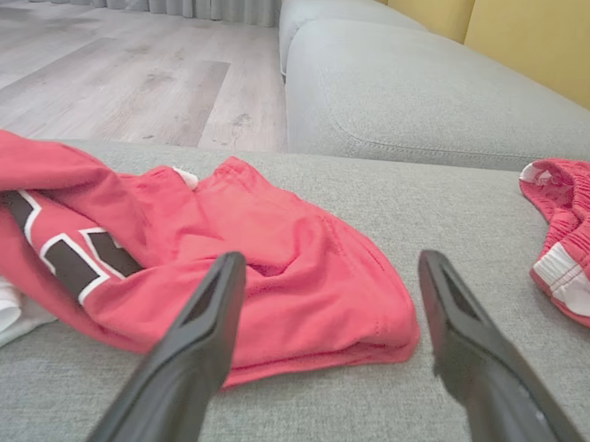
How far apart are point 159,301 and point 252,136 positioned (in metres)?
1.279

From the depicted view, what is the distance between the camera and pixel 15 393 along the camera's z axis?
17.2cm

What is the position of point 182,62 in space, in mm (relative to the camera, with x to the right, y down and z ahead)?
(-534, -766, 2169)

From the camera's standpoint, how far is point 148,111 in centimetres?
153.4

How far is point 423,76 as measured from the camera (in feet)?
2.502

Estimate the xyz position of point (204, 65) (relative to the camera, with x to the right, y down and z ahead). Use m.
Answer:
(-0.435, -0.759, 2.179)

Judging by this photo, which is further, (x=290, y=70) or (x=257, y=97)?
(x=257, y=97)

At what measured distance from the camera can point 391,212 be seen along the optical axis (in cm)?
30.5

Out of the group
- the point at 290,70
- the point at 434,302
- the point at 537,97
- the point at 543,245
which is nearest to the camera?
the point at 434,302

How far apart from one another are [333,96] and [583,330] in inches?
22.64

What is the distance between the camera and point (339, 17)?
1554 millimetres

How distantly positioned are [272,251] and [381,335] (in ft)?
0.259

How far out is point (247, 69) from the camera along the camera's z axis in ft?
7.137

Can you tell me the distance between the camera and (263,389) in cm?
17.6

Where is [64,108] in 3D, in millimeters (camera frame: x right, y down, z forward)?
(-757, -370, 1501)

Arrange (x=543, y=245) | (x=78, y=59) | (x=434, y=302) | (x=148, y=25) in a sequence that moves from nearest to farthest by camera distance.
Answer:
(x=434, y=302) → (x=543, y=245) → (x=78, y=59) → (x=148, y=25)

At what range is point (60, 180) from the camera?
201 mm

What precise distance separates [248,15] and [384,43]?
8.992 feet

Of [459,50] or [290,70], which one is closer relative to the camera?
[459,50]

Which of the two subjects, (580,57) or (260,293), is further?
(580,57)

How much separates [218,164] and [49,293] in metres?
0.218

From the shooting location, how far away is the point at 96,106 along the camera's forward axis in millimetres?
1546

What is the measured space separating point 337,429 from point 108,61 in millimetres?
2215
